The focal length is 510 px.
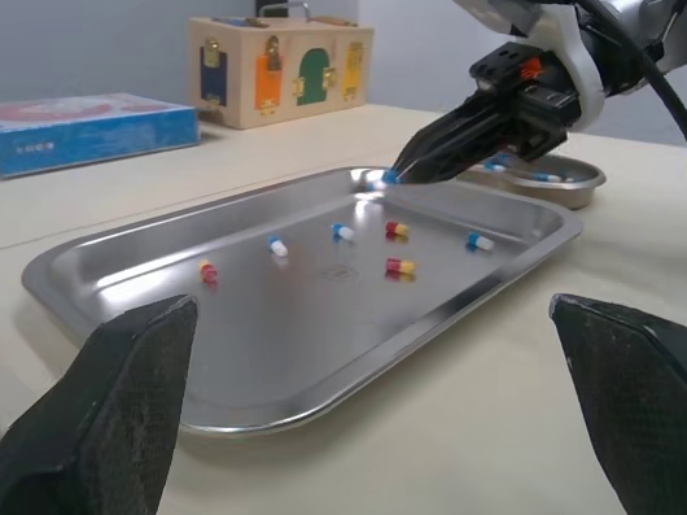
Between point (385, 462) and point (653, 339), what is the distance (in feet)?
0.447

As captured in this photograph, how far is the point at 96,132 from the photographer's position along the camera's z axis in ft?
1.801

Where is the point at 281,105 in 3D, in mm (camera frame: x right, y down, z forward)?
(-91, -221, 748)

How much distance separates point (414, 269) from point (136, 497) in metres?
0.277

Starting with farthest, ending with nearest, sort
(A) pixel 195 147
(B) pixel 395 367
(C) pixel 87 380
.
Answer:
1. (A) pixel 195 147
2. (B) pixel 395 367
3. (C) pixel 87 380

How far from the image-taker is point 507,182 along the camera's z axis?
1.477 feet

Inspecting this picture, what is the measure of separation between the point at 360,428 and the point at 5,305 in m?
0.214

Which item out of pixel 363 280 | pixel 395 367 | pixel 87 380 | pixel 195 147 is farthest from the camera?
pixel 195 147

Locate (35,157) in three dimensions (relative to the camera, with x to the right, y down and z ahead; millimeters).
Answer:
(-317, -103, 517)

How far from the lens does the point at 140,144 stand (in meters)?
0.587

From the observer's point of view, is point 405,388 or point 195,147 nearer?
point 405,388

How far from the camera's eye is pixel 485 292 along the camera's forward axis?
25.4cm

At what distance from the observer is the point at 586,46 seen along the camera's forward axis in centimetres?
27.5

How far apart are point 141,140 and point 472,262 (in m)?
0.426

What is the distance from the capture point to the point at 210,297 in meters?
0.295

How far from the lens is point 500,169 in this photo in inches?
18.61

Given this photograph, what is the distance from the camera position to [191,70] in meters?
0.753

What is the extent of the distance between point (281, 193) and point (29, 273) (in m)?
0.189

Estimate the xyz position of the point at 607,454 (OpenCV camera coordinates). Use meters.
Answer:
(0.043, 0.033, 0.085)

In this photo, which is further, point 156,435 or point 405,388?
point 405,388

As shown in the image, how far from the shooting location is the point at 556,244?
304 mm

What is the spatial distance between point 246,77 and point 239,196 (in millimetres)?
364

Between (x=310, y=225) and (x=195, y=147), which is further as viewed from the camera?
(x=195, y=147)
